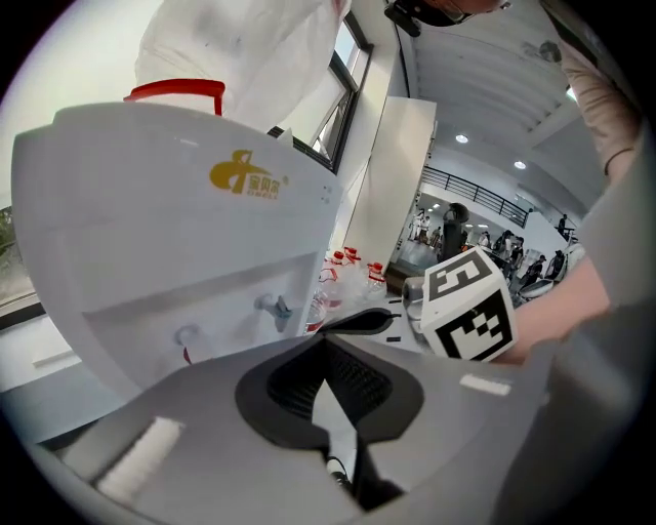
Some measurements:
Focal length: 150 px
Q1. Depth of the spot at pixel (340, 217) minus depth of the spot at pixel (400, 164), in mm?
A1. 315

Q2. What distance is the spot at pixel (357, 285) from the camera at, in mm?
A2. 966

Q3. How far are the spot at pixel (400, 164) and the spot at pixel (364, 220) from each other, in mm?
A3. 521

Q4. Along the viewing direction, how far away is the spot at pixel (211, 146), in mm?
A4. 64

